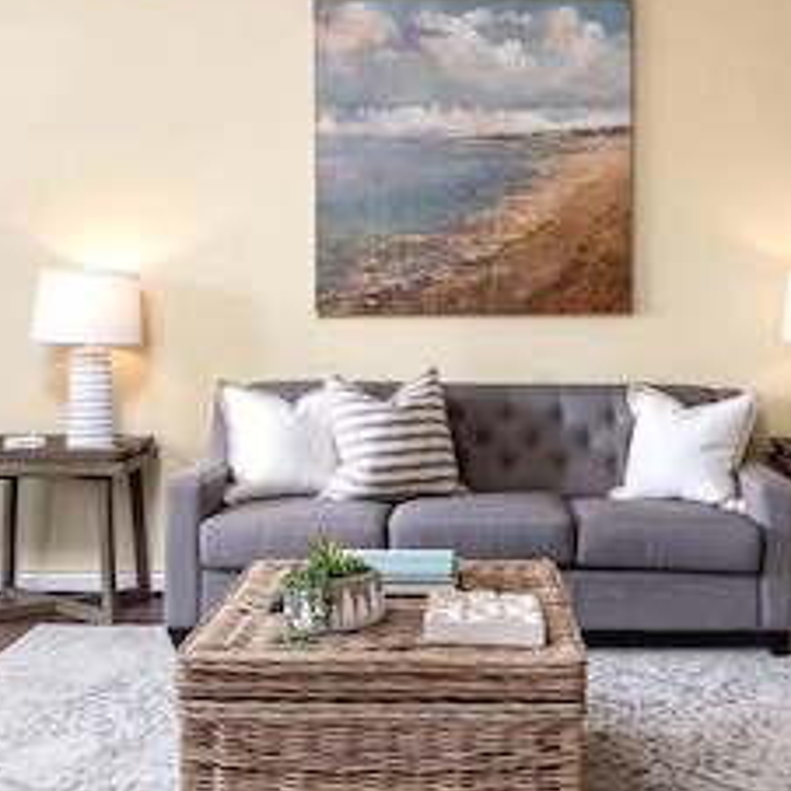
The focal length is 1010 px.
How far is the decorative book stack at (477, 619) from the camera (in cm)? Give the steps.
Edge pixels: (423, 618), (544, 623)
Actual size ~ 25.1 cm
Apparent size = sqrt((544 - 423)**2 + (623 - 618)**2) = 121 px
Depth = focal length * actual size / apparent size = 1010 * 25.1 / 121 = 209.5 cm
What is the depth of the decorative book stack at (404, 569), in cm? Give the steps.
Edge pixels: (350, 551), (454, 551)
Actual size ~ 25.8 cm
Apparent size = 454 - 350 = 104 px
Depth = focal length * actual size / apparent size = 1010 * 25.8 / 104 = 250.6 cm
